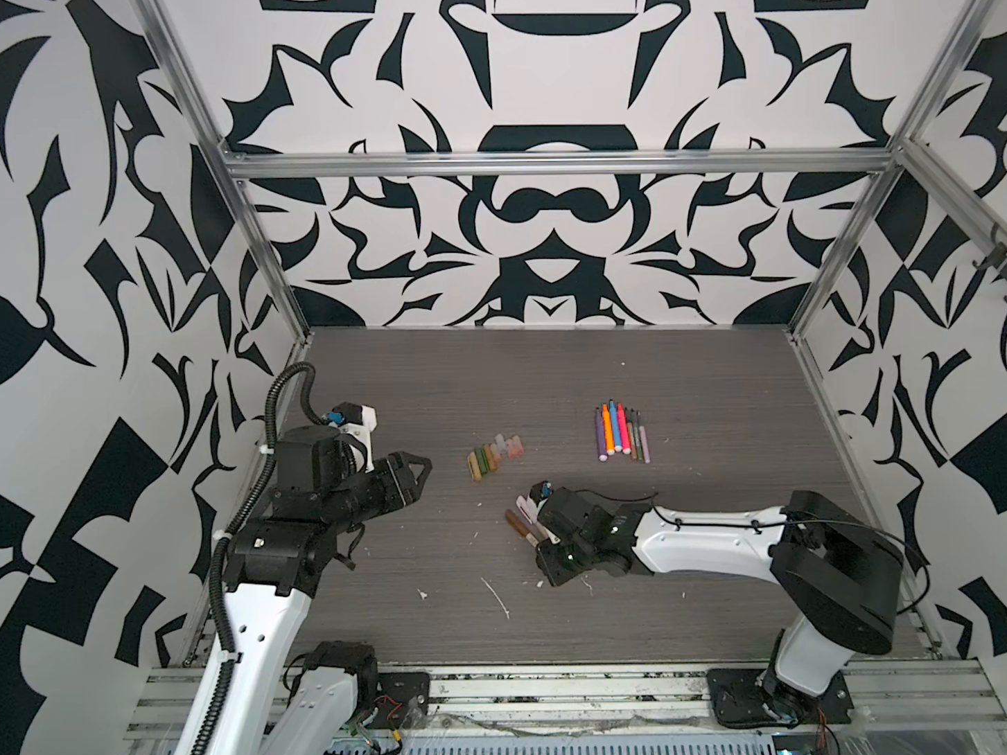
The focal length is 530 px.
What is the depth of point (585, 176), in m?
0.994
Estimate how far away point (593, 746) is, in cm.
72.0
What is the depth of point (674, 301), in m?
1.226
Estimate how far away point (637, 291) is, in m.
1.196
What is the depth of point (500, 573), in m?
0.874
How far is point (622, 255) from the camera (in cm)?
113.3
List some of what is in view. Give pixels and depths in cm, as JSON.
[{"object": "orange highlighter pen", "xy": [608, 444], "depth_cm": 102.1}, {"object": "green pen", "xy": [636, 418], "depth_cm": 105.9}, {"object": "pink highlighter pen", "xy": [625, 447], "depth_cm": 101.8}, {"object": "blue highlighter pen", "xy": [617, 447], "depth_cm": 101.9}, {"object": "aluminium front rail", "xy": [459, 699], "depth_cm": 76.4}]
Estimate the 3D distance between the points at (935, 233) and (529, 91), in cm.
71.3
